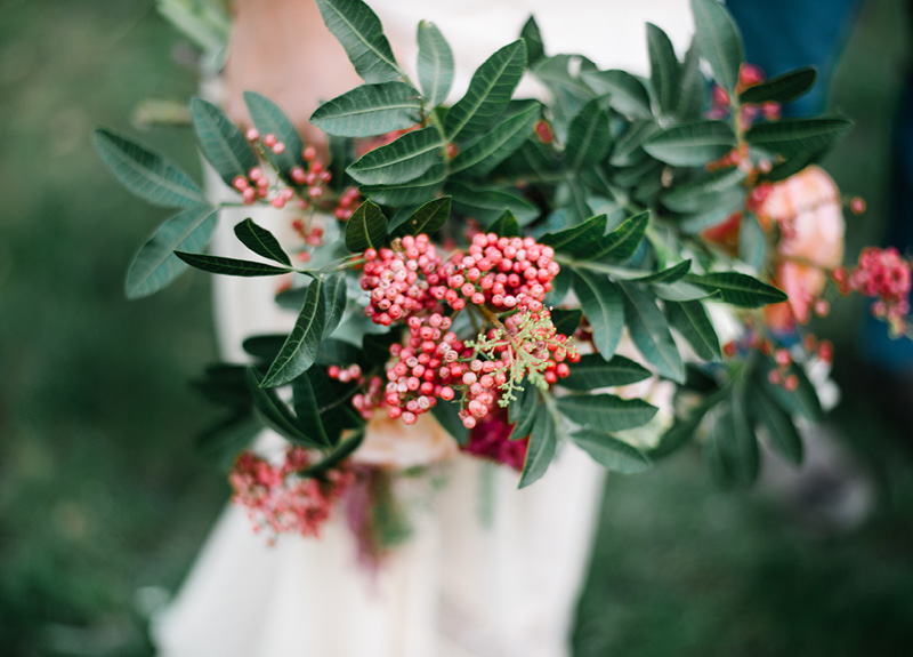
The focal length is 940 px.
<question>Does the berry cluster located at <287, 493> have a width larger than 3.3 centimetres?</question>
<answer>Yes.</answer>
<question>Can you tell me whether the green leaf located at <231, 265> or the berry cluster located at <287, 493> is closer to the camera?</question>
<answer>The green leaf.</answer>
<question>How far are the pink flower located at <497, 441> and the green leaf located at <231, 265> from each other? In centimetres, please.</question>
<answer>15.9 centimetres.</answer>
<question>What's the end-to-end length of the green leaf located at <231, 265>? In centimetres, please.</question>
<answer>4.7 centimetres.</answer>
